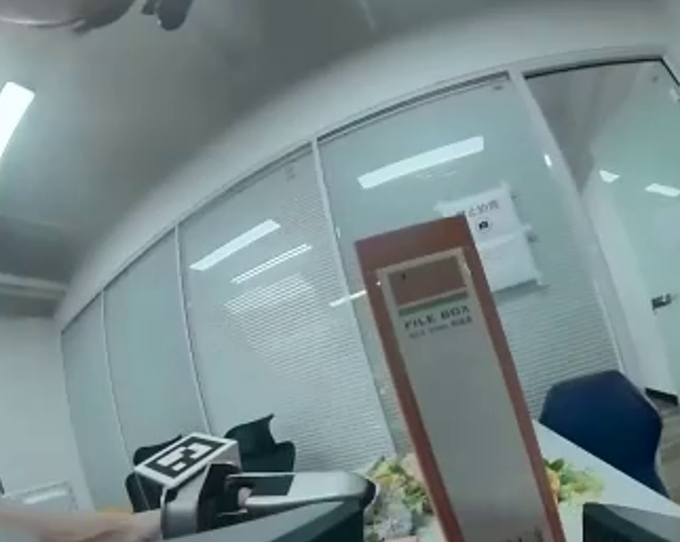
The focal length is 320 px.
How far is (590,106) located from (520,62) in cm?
45.1

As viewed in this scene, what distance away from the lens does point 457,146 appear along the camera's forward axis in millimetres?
1503

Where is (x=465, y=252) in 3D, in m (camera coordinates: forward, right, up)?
(0.145, 0.058, 0.011)

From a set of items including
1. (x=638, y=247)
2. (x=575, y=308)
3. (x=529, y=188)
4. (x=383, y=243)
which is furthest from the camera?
(x=638, y=247)

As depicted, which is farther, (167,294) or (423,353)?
(167,294)

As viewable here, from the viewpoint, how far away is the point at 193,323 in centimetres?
204.4

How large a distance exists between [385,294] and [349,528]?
10.0 centimetres

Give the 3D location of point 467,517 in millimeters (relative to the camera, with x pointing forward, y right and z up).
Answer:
(107, 50, -110)

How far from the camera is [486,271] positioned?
1268mm

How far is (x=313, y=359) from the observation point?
1572 mm

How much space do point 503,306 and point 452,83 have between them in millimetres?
1223

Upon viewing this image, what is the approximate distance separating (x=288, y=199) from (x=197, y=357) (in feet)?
3.494

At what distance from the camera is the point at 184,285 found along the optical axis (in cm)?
215.4

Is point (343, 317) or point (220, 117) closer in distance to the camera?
point (343, 317)

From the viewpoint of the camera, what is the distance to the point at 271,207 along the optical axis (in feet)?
6.328

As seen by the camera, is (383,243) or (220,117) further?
(220,117)

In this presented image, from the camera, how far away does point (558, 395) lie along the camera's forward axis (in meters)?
0.866

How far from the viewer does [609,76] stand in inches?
52.27

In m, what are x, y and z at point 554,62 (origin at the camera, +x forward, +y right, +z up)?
(1.383, 1.009, 1.209)

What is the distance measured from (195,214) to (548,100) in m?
2.224

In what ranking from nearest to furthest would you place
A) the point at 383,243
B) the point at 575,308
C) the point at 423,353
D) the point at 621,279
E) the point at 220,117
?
the point at 423,353 → the point at 383,243 → the point at 575,308 → the point at 621,279 → the point at 220,117

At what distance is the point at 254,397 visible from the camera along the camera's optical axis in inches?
66.98

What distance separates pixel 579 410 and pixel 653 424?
10.13 inches
